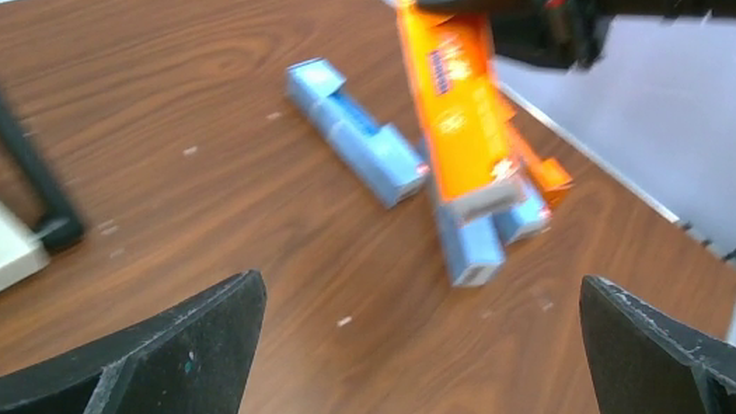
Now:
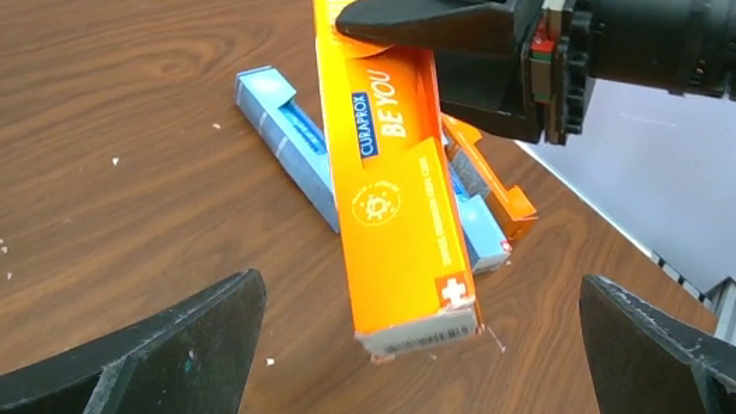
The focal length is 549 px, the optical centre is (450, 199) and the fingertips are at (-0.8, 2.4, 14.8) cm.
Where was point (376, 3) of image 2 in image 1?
out of view
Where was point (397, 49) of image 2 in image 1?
[459, 17]
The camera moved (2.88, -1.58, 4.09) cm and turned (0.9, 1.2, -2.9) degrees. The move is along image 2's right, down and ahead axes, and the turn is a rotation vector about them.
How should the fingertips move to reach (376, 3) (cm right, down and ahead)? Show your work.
In image 1: out of view, so can't triangulate
Depth by eye ~ 22.2 cm
Right of the camera = (x - centre x) * depth / focal length = (376 - 450) * 22.2 / 549 = -3.0 cm
Down from the camera = (y - centre y) * depth / focal length = (3 - 199) * 22.2 / 549 = -7.9 cm
From the fingertips = (right, down, depth) - fingertips = (-3.0, -7.9, 22.2) - (-0.8, 2.4, 14.8) = (-2.2, -10.3, 7.4) cm
Between the fingers? no
